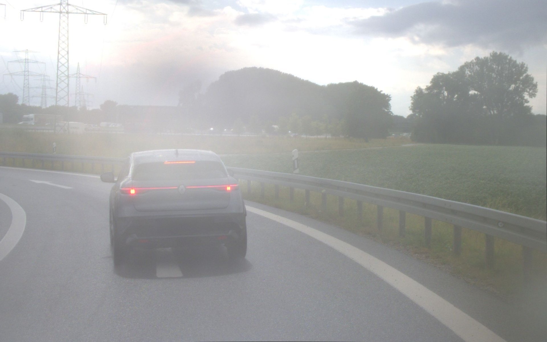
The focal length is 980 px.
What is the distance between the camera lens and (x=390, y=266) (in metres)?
12.1

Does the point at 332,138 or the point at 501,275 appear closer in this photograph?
the point at 501,275

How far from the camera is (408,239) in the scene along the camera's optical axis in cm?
1500

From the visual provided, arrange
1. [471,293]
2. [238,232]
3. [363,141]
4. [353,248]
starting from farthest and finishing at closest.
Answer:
[363,141] > [353,248] > [238,232] > [471,293]

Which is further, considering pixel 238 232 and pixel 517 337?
pixel 238 232

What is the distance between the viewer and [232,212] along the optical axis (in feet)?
39.2

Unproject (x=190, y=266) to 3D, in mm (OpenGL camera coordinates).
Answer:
(-988, -1197, -11831)

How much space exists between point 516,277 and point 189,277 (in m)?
3.85

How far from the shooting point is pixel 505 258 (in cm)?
1268

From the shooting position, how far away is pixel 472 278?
1116 cm

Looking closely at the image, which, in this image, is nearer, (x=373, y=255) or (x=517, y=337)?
(x=517, y=337)

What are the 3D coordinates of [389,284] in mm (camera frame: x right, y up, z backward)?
(1289, -1263, -10652)

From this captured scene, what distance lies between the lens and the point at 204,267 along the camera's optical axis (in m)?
11.9

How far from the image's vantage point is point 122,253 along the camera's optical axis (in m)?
11.7

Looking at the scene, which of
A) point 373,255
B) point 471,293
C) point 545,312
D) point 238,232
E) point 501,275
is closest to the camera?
point 545,312

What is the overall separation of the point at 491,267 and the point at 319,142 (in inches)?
450

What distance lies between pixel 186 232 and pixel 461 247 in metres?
3.78

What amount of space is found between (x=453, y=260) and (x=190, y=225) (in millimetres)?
3443

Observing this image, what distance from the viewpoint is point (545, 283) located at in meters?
10.8

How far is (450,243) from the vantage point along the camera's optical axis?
14468 mm

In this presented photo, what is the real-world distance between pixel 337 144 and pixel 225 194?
35.8 feet

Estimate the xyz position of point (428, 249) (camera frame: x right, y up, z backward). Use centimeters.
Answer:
(226, -118, -1407)

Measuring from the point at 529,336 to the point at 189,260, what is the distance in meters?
5.14
